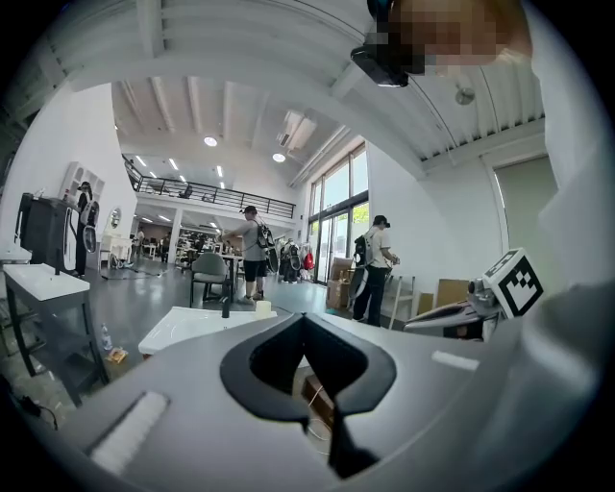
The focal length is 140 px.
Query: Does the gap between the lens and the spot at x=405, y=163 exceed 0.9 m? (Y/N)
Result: Y
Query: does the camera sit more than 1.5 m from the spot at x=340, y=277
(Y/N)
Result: Y
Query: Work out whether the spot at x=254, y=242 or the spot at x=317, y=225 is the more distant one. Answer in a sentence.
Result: The spot at x=317, y=225 sits farther back.
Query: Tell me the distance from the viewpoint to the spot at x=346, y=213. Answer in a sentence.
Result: The camera is 4.31 m from the spot at x=346, y=213.
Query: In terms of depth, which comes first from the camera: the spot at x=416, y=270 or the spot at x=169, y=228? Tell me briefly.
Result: Looks like the spot at x=416, y=270.
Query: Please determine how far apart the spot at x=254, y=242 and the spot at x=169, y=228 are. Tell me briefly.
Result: About 6.52 m.
